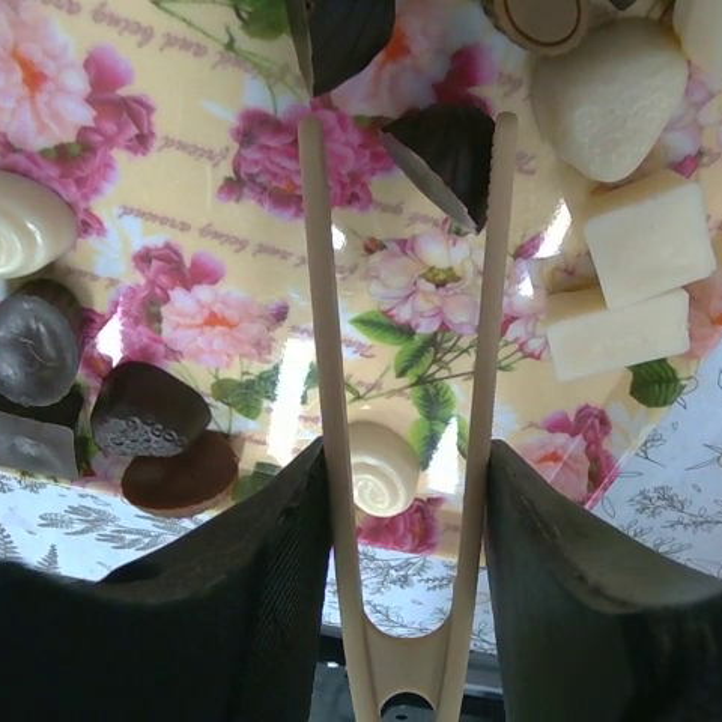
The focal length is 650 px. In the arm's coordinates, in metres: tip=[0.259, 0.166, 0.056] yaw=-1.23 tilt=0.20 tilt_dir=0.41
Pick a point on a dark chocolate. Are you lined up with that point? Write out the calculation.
Dark chocolate: pixel (450, 151)
Spot straight below the gripper: (413, 327)
Offset right in the image ≈ 0.009 m
Offset up in the image ≈ 0.058 m
Image right, in the arm's axes = (cos(yaw), sin(yaw)) = (cos(-1.23), sin(-1.23)) = (0.334, -0.942)
Image up, in the arm's axes = (-sin(yaw), cos(yaw)) = (0.942, 0.334)
Move = offset right · image right + offset up · image up = 0.009 · (0.334, -0.942) + 0.058 · (0.942, 0.334) = (0.058, 0.011) m
New position = tip + move = (0.259, 0.166) + (0.058, 0.011) = (0.317, 0.177) m
Length of the move = √(0.058² + 0.011²) = 0.059 m
Lined up (within 0.02 m)? 0.059 ≥ 0.02, so no
